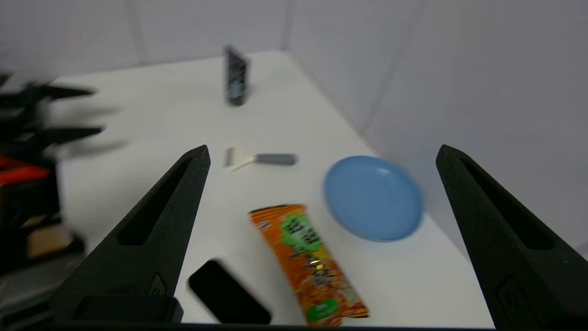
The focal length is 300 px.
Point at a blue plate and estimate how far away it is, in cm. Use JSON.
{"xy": [372, 194], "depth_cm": 61.3}
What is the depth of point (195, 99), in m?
0.704
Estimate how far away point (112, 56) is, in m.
0.695
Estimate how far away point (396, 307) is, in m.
0.474
